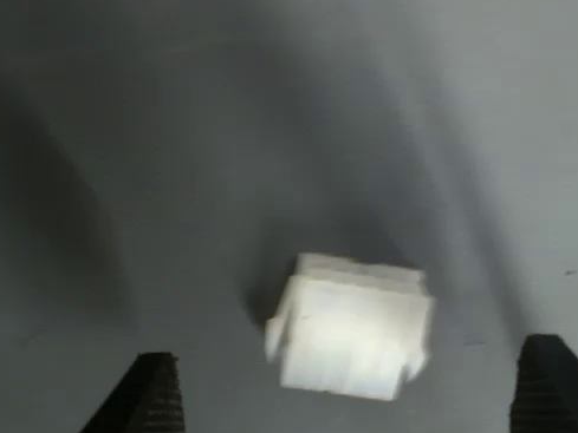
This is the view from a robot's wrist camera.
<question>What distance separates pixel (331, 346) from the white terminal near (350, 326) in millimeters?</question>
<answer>5mm.</answer>
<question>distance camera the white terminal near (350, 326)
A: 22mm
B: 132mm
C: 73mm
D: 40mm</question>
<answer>B: 132mm</answer>
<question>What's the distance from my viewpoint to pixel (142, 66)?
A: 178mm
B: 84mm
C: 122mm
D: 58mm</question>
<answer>C: 122mm</answer>
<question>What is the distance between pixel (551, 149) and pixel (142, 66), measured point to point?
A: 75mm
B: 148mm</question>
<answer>A: 75mm</answer>
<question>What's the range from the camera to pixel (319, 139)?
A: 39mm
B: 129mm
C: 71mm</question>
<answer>B: 129mm</answer>
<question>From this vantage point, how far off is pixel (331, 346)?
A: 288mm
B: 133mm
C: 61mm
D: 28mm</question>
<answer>B: 133mm</answer>
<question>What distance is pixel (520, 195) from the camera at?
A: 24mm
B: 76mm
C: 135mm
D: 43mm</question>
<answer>C: 135mm</answer>
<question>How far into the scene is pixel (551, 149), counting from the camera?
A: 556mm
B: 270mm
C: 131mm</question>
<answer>C: 131mm</answer>
